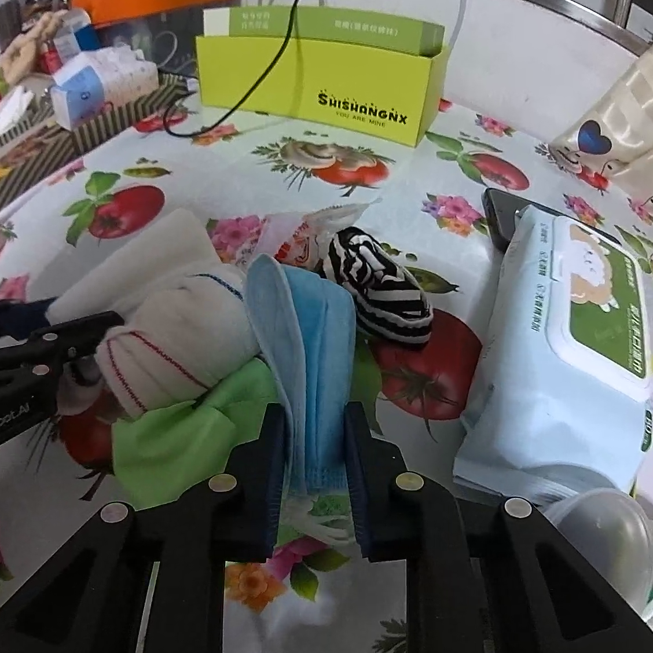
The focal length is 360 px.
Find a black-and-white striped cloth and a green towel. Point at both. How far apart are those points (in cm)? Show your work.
Black-and-white striped cloth: at (393, 308), depth ≈ 16.7 cm
Green towel: at (168, 449), depth ≈ 12.5 cm
Offset across the image ≈ 11.1 cm
Depth offset = 16.7 − 12.5 = 4.2 cm
Distance = √(offset across the image² + depth offset²) = √(11.1² + 4.2²) = 11.9 cm
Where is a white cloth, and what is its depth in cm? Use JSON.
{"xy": [187, 337], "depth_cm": 13.2}
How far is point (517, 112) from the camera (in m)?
0.355
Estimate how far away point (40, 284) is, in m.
0.201
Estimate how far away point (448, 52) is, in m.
0.332
